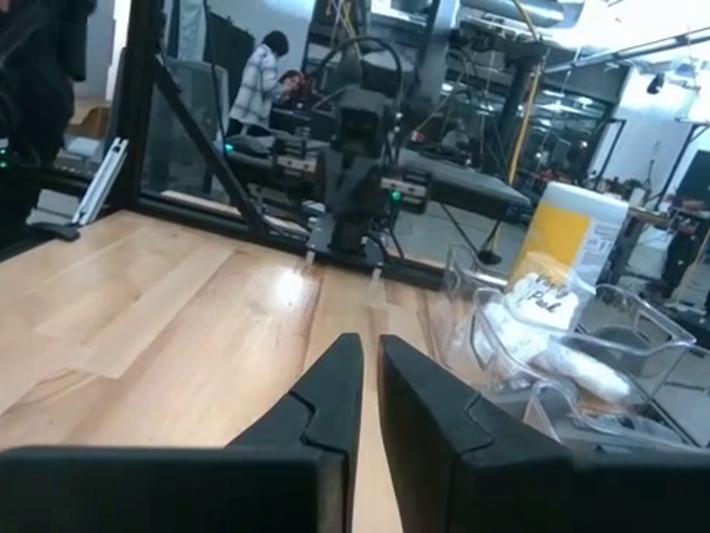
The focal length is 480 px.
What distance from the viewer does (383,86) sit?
554 mm

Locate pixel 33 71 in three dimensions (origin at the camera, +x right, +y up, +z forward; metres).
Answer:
(-0.525, 0.318, 0.752)

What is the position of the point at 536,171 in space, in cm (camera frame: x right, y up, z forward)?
(196.7, 104.0, 530.9)

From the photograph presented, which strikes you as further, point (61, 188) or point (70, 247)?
point (61, 188)

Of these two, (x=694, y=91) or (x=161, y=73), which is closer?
(x=161, y=73)

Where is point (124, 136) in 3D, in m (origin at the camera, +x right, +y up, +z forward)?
(-0.346, 0.194, 0.701)

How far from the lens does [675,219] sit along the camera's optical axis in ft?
14.70

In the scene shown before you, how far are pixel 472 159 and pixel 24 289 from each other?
4.181ft

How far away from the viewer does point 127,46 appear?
0.66m

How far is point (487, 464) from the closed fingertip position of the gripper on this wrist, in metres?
0.06

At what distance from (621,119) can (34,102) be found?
5.40m

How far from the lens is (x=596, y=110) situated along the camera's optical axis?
16.470 feet

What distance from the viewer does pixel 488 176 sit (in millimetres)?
1378

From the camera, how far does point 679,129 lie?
15.520 feet

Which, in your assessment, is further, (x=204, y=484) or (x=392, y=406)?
(x=392, y=406)

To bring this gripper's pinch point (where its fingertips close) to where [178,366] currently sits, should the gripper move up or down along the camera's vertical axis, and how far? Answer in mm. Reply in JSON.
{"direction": "down", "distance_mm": 66}

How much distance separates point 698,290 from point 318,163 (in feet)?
16.59

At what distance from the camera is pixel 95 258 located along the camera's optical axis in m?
0.55

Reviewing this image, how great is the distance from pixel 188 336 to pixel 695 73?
5.68 m

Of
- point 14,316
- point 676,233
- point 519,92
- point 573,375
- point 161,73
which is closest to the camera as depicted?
point 14,316

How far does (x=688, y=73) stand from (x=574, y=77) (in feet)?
3.21

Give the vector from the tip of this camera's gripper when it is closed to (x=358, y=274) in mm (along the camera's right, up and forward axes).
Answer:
(-1, 6, 645)

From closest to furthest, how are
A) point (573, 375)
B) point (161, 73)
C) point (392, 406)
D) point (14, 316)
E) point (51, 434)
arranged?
1. point (392, 406)
2. point (51, 434)
3. point (14, 316)
4. point (573, 375)
5. point (161, 73)

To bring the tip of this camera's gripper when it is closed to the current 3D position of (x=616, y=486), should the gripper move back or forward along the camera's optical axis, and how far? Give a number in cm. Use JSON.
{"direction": "back", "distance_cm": 7.4}

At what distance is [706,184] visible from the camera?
435.5 cm

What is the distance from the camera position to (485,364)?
1.300 feet

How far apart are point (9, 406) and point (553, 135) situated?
18.448 feet
